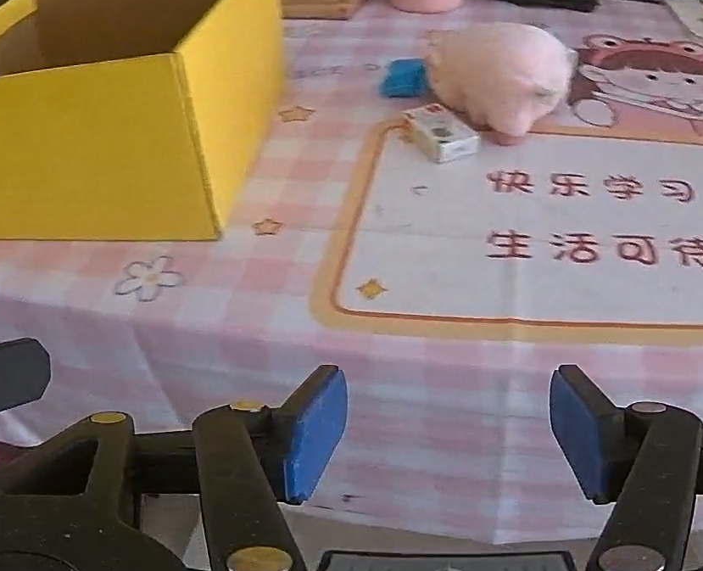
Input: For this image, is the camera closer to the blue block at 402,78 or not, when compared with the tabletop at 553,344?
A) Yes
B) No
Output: B) No
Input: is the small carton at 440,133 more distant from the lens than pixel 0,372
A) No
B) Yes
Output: B) Yes
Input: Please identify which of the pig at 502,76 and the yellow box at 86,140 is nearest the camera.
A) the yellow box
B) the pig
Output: A) the yellow box
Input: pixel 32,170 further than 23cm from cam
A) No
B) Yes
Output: B) Yes
